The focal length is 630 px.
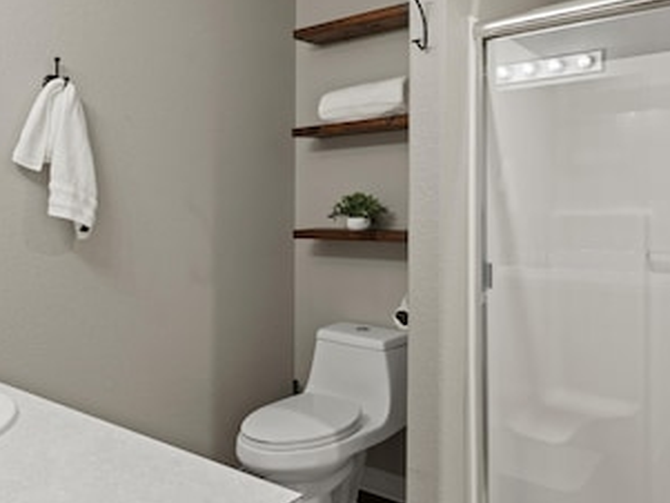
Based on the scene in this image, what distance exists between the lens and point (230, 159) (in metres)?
2.50

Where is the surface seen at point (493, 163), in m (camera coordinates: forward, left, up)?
(1.95, -0.48, 0.27)

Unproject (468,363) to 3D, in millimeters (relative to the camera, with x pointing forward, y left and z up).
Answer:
(1957, -404, -340)

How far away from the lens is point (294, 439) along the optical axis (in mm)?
1993

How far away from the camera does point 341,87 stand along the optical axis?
8.78 ft

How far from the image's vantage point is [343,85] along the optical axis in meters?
2.67

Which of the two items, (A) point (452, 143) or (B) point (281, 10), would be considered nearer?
(A) point (452, 143)

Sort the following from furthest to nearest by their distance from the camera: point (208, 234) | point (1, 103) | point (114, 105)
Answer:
point (208, 234) > point (114, 105) > point (1, 103)

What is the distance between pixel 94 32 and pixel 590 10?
4.90ft

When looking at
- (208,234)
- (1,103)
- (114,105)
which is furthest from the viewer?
(208,234)

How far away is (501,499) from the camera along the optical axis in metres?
1.98

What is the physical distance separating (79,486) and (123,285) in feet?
4.67

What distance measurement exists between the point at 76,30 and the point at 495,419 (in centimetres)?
177

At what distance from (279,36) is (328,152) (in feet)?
1.80

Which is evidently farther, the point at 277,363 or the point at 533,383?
the point at 277,363

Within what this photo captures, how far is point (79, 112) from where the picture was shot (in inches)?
73.7

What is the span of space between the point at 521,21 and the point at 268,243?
136 centimetres

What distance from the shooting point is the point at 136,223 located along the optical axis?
7.07ft

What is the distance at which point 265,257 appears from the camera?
2.69m

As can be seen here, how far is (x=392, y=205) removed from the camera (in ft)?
8.42

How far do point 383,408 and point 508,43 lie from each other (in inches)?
51.4

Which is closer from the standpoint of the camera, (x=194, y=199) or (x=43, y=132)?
(x=43, y=132)

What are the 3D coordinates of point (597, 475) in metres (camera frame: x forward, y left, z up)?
(1.89, -0.76, -0.65)
